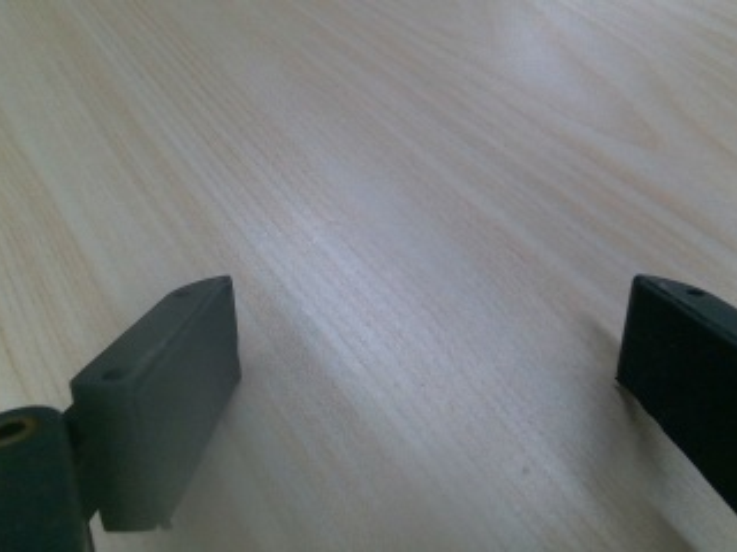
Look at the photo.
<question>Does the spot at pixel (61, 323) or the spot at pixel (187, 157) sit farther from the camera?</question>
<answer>The spot at pixel (187, 157) is the farther one.</answer>
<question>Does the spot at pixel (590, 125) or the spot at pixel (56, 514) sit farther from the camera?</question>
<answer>The spot at pixel (590, 125) is the farther one.</answer>
